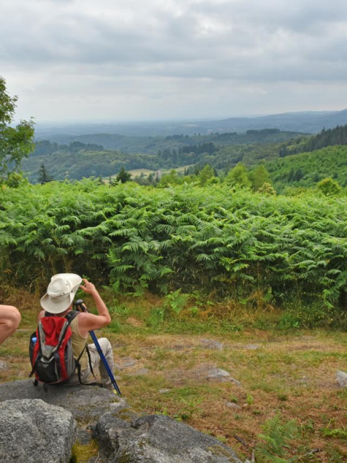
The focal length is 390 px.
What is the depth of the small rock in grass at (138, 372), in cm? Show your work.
Endpoints: (130, 374), (148, 370)
Real span ≈ 34.3 cm
Span in pixels = √((148 - 130)² + (374 - 370)²) = 18 px
Distance = focal length · real span / span in pixels = 390 · 34.3 / 18 = 743.2 cm
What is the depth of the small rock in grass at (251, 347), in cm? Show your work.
Endpoints: (245, 347), (258, 347)
Real span ≈ 30.7 cm
Span in pixels = 258 - 245 = 13 px
Distance = focal length · real span / span in pixels = 390 · 30.7 / 13 = 921.0 cm
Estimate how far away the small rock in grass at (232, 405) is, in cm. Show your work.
Endpoints: (225, 404), (239, 407)
Real span ≈ 21.3 cm
Span in pixels = √((239 - 225)² + (407 - 404)²) = 14 px
Distance = focal length · real span / span in pixels = 390 · 21.3 / 14 = 593.4 cm
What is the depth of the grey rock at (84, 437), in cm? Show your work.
Endpoints: (83, 427), (83, 445)
Real span ≈ 17.4 cm
Span in pixels = 445 - 427 = 18 px
Distance = focal length · real span / span in pixels = 390 · 17.4 / 18 = 377.0 cm
